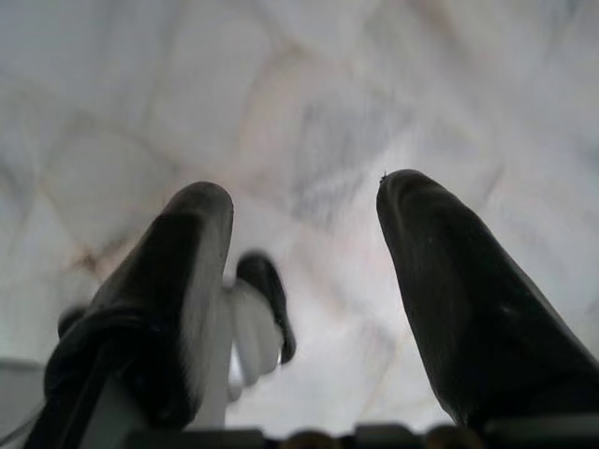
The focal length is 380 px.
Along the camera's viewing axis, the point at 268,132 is 598 mm out.
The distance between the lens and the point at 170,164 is 597 mm.
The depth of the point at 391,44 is 591 mm.
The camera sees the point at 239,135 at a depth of 597 mm.
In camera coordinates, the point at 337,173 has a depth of 606 mm.
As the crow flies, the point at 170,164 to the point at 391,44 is 394 mm.
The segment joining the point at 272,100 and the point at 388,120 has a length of 186 mm.
